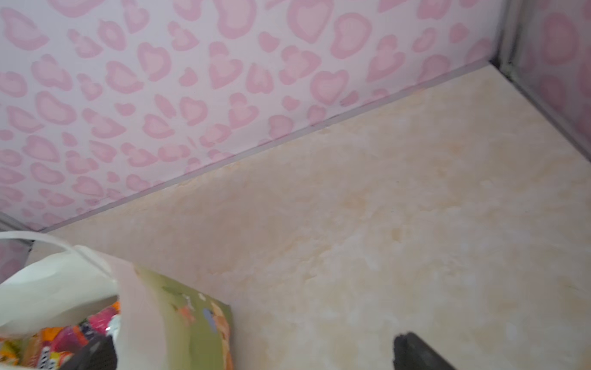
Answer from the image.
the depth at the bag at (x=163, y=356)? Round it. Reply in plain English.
Looking through the camera, the bag at (x=163, y=356) is about 22 centimetres away.

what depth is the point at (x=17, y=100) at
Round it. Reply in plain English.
The point at (x=17, y=100) sits 47 centimetres from the camera.

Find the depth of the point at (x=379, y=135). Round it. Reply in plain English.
The point at (x=379, y=135) appears at a camera distance of 54 centimetres.

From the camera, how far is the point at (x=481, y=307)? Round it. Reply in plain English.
The point at (x=481, y=307) appears at a camera distance of 37 centimetres.

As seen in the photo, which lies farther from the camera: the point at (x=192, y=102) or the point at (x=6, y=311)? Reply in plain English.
Between the point at (x=6, y=311) and the point at (x=192, y=102), the one that lies farther from the camera is the point at (x=192, y=102).

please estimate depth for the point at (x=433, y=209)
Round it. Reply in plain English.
The photo places the point at (x=433, y=209) at a depth of 44 centimetres.

